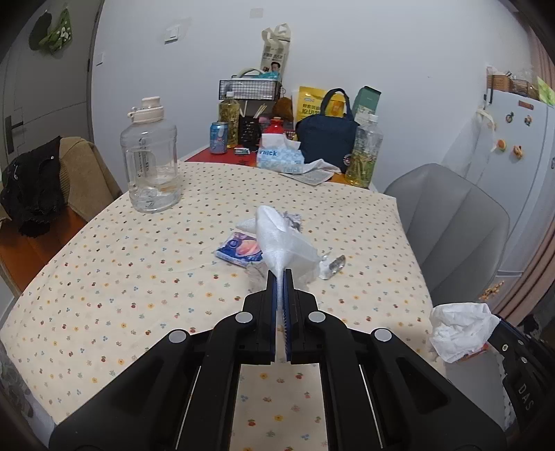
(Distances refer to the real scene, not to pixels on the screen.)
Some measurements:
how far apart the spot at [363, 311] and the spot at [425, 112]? The distance is about 1076 mm.
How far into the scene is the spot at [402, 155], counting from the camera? About 942 mm from the camera.
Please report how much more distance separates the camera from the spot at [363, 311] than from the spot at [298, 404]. About 105 mm.
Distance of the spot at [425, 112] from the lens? Approximately 788 mm.
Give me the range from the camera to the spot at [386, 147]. 942 mm or so.
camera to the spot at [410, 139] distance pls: It's about 887 mm away.
